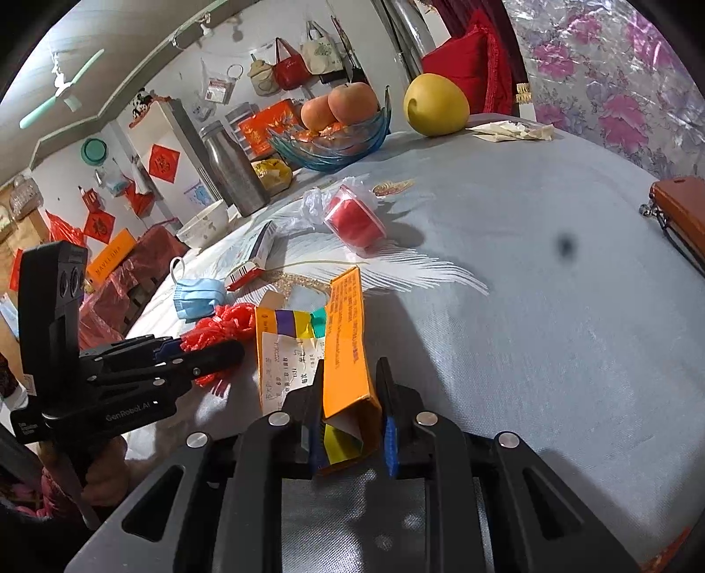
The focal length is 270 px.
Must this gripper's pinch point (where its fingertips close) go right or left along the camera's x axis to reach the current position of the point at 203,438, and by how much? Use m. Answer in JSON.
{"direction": "left", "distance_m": 0.047}

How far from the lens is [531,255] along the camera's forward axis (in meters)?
0.151

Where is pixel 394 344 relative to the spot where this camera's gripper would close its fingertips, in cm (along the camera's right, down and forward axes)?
(2.1, -1.1, 2.0)

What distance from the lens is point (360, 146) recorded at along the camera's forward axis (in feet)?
1.428

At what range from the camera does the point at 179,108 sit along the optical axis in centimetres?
185.6

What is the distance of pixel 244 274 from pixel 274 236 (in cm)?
9.2

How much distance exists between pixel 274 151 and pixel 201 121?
1152 mm

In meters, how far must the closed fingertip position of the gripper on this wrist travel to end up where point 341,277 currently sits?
0.071

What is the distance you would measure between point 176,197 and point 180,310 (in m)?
2.846

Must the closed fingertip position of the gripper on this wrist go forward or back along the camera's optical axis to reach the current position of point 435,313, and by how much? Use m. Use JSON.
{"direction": "forward", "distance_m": 0.024}

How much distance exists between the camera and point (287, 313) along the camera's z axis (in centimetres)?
16.1

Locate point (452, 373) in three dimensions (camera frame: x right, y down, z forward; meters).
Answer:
(0.047, 0.036, 0.122)

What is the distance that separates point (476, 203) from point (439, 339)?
0.151 meters

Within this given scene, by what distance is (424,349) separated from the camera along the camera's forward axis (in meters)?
0.139

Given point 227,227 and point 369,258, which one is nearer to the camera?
point 369,258

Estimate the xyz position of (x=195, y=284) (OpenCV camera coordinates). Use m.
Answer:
(-0.170, -0.015, 0.253)

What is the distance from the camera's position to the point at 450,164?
1.026ft

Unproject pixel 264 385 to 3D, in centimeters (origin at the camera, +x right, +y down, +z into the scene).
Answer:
(-4.6, 4.4, 12.7)

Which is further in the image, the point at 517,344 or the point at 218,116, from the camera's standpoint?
the point at 218,116

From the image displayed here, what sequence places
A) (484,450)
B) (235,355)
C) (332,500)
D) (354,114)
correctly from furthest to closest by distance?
(354,114) > (235,355) > (332,500) > (484,450)

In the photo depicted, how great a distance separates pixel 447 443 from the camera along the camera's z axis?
65 millimetres

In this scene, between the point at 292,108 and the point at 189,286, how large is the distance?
7.387ft

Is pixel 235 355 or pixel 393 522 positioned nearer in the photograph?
pixel 393 522

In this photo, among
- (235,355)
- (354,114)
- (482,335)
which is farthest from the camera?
(354,114)

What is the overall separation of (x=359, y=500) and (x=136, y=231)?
11.965 feet

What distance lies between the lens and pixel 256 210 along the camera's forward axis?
1.653 feet

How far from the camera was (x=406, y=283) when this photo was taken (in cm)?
18.2
